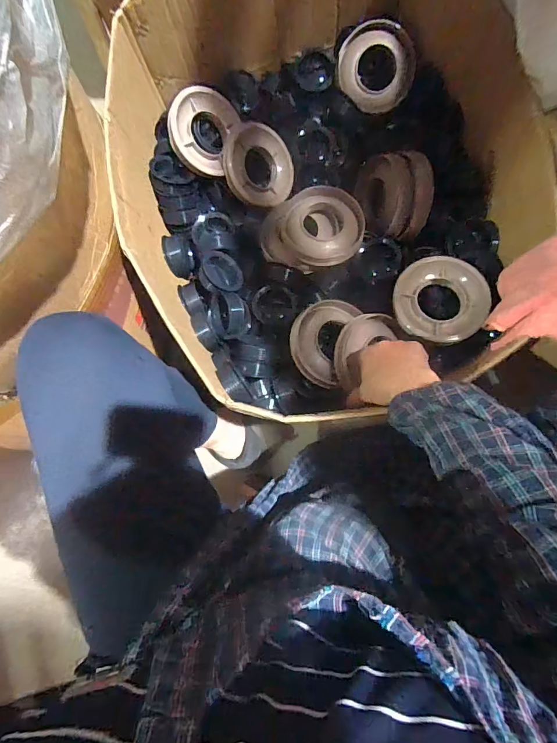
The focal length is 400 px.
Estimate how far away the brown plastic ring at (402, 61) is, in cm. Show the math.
Edge pixels: (377, 18), (377, 114)
Real size ≈ 15.8 cm
Size in the image = 114 - 18 = 96 px
Depth = focal length × real size / size in the image = 400 × 15.8 / 96 = 65.8 cm
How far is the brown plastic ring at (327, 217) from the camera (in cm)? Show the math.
Edge pixels: (279, 225), (365, 225)
Real size ≈ 13.5 cm
Size in the image = 365 - 279 = 86 px
Depth = focal length × real size / size in the image = 400 × 13.5 / 86 = 62.8 cm
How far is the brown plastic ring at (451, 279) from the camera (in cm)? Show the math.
Edge pixels: (392, 301), (492, 301)
Real size ≈ 13.7 cm
Size in the image = 492 - 392 = 100 px
Depth = focal length × real size / size in the image = 400 × 13.7 / 100 = 54.8 cm
